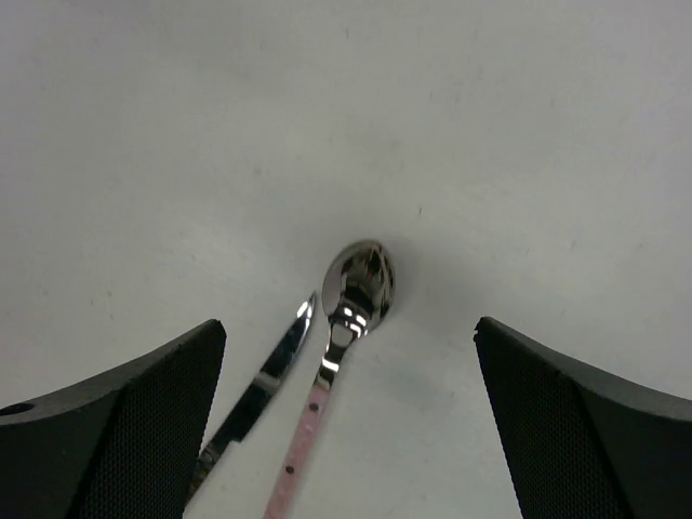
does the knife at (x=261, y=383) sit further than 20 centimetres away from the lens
yep
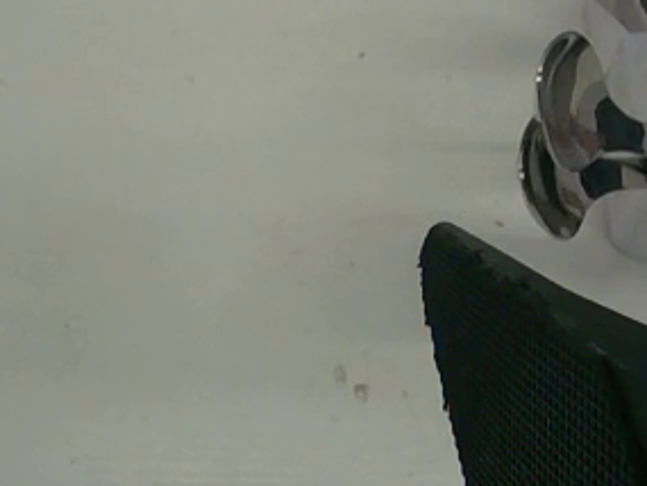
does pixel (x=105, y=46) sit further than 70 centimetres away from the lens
nope
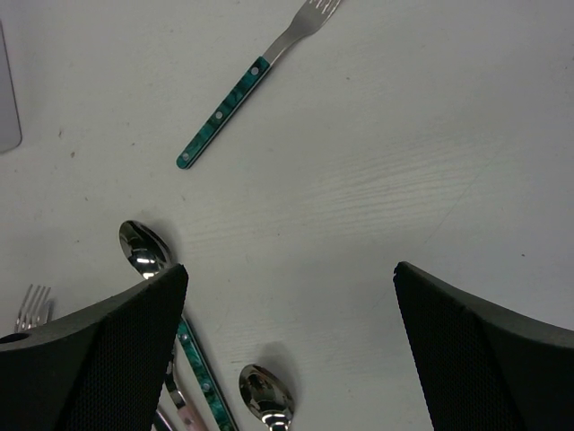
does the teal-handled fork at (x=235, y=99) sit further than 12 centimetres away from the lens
yep
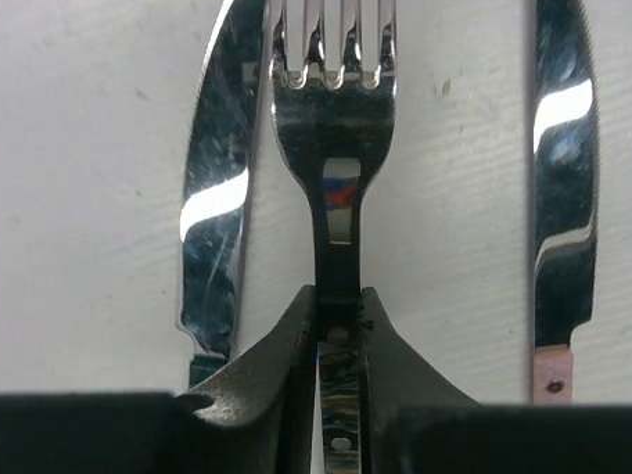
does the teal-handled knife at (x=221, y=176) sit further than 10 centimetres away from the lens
yep
